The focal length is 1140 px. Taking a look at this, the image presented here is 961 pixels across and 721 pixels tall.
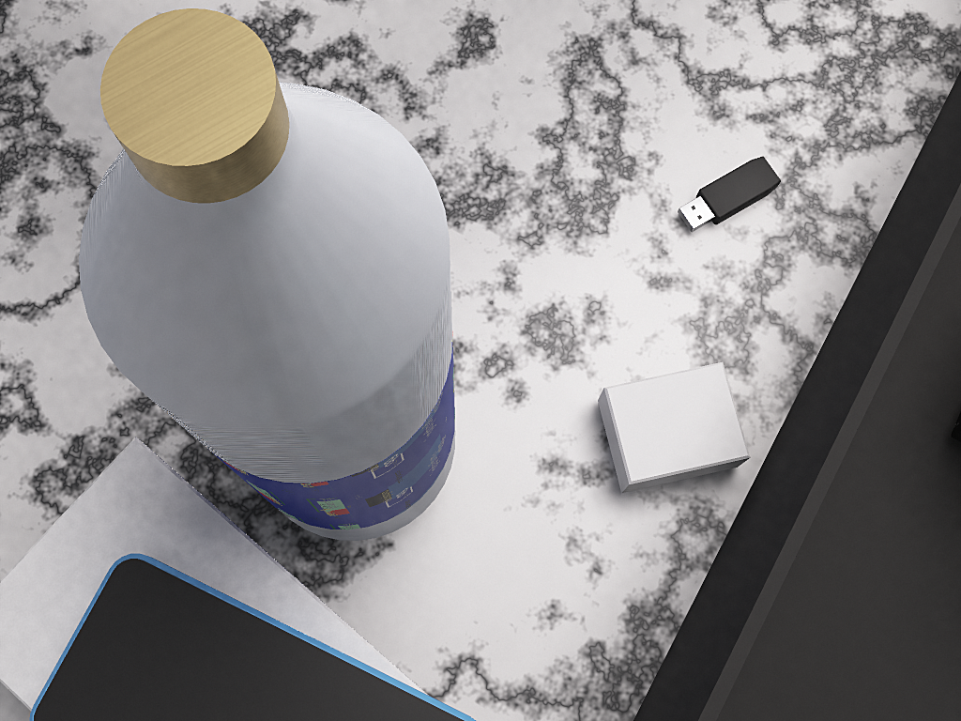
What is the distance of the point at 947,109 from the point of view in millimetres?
523

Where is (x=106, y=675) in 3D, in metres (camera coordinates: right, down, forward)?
(-0.131, 0.111, 0.399)

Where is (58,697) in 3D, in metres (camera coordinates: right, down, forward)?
(-0.147, 0.118, 0.397)

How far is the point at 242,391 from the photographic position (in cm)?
25.0

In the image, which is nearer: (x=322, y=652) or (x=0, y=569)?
(x=322, y=652)

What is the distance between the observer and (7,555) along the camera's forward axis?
18.89 inches

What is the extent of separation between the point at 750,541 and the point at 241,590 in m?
0.19

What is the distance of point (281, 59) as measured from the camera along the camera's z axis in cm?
54.3

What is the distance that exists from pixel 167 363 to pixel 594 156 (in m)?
0.32

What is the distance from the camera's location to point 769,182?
52.0cm

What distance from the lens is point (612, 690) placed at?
46.9 centimetres

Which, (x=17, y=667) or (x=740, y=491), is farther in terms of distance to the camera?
(x=740, y=491)

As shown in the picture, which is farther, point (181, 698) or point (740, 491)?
point (740, 491)

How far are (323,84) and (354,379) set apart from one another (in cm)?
31.8

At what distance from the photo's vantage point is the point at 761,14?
553 mm

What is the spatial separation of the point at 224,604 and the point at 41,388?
0.514 feet

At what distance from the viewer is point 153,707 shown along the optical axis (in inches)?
15.61
